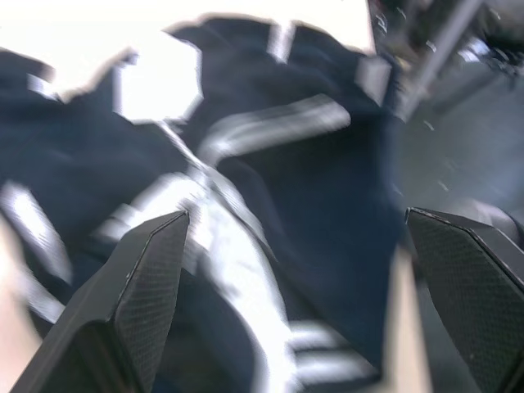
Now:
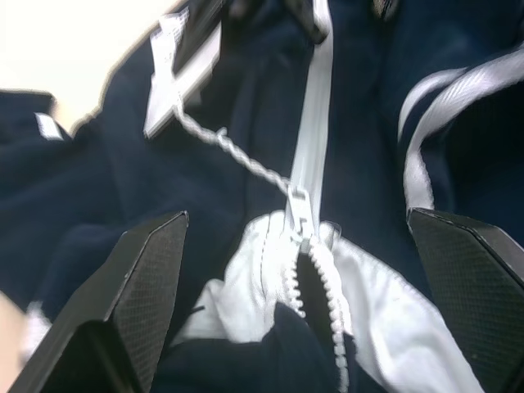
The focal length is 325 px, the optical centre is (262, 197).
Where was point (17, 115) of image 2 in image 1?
[22, 73]
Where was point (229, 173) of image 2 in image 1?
[169, 155]
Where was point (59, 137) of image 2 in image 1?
[52, 98]
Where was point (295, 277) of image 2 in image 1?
hidden
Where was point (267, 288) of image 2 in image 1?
hidden
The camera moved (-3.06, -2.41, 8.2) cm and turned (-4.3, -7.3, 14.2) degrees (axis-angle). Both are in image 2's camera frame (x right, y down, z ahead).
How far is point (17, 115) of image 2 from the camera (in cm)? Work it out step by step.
In image 1: (22, 73)
Lens distortion: small
Without the rotation = (22, 73) rotated by (4.3, 7.3, -14.2) degrees = (52, 111)
Shift in x = 52 - 17 = 35 px
Pixels from centre = 52 - 262 = -210 px
Depth = (focal length * move right - pixels from centre * move ahead) / shift = (325 * (-3.06) - (-210) * 8.2) / 35 = (-994.5 - (-1722)) / 35 = 727.5 / 35 = 20.8 cm
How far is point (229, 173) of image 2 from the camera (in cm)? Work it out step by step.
In image 1: (169, 155)
Lens distortion: small
Without the rotation = (169, 155) rotated by (4.3, 7.3, -14.2) degrees = (201, 150)
Shift in x = 201 - 229 = -28 px
Pixels from centre = 201 - 262 = -61 px
Depth = (focal length * move right - pixels from centre * move ahead) / shift = (325 * (-3.06) - (-61) * 8.2) / (-28) = (-994.5 - (-500.2)) / (-28) = -494.3 / (-28) = 17.7 cm
